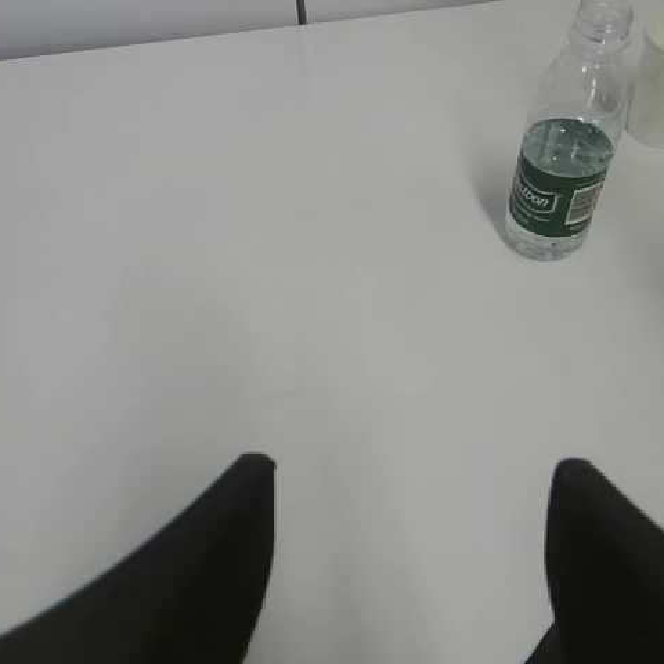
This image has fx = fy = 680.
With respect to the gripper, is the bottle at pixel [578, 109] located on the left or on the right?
right
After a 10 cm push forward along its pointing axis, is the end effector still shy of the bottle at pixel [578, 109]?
yes
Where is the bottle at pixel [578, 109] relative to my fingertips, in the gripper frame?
right 9.5 cm / up 3.9 cm / forward 30.6 cm
